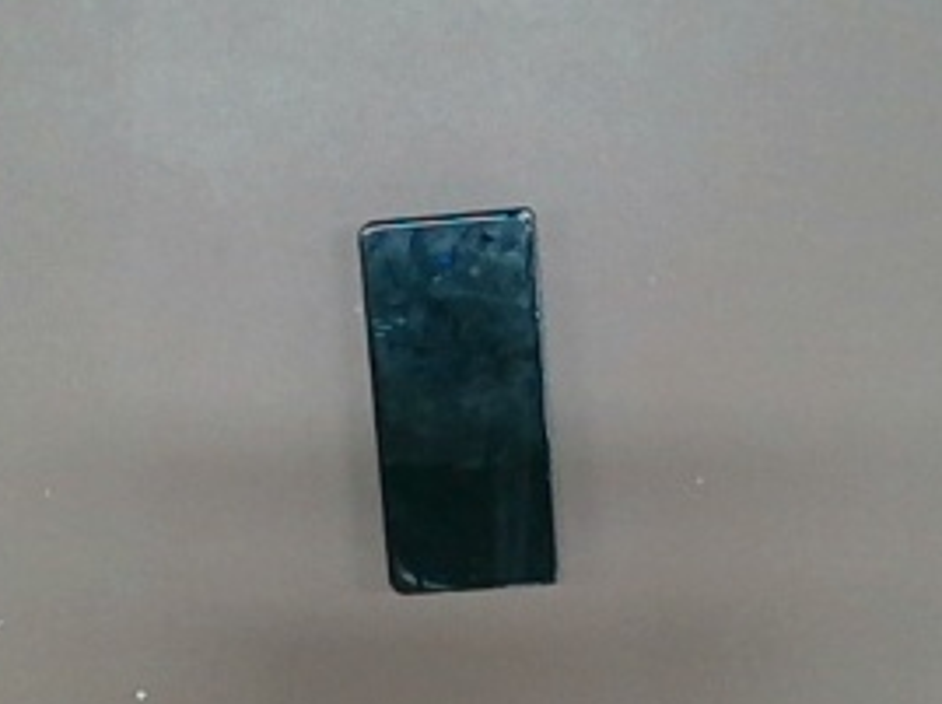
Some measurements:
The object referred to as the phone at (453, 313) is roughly 15.7 cm long.
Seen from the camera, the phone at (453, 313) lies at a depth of 55.6 cm.
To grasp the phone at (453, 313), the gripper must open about 6.9 cm.
